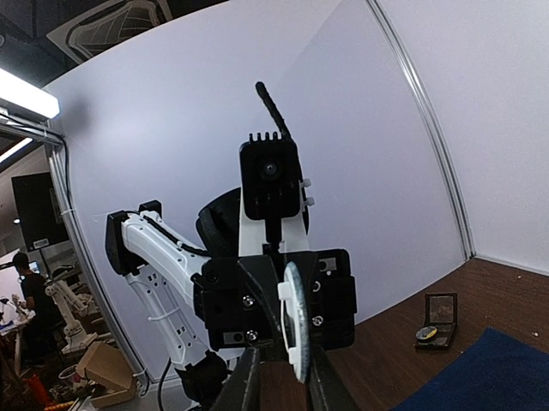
Query: At what distance from the camera does the point at [349, 68] appear? (in mm) A rough figure will do. Say it as you would aloud.
Result: Seven hundred eighteen millimetres.
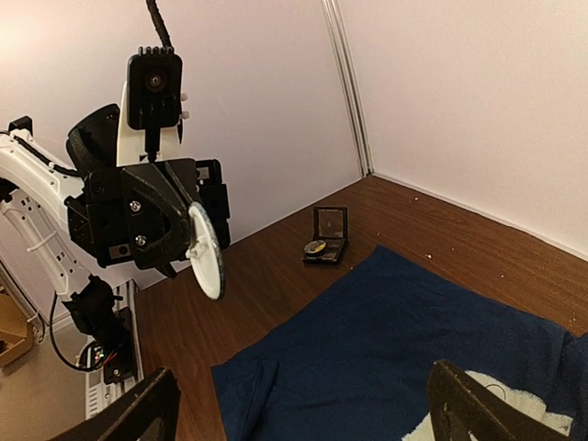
Query: At what distance from the camera does the point at [400, 266] appear? (in mm) A rough figure will do. Say it as you would aloud.
Result: Five hundred sixteen millimetres.
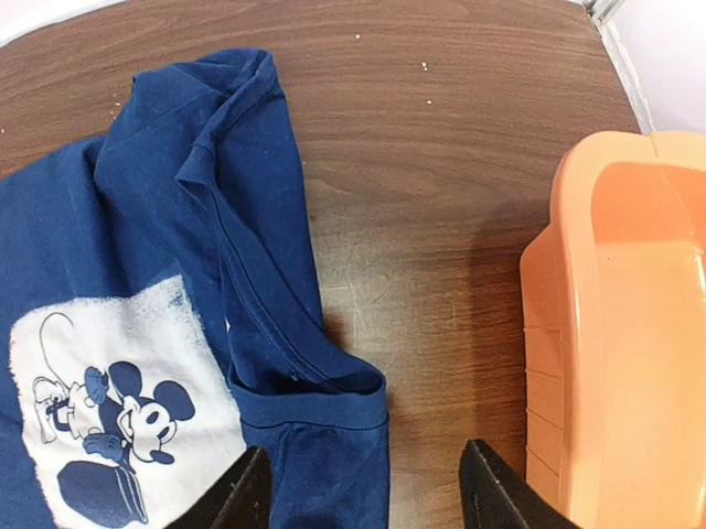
Query: At what distance from the camera does the point at [514, 244] appear? (in mm) A rough figure will do. Say it as you would aloud.
Result: Two hundred thirty-nine millimetres.
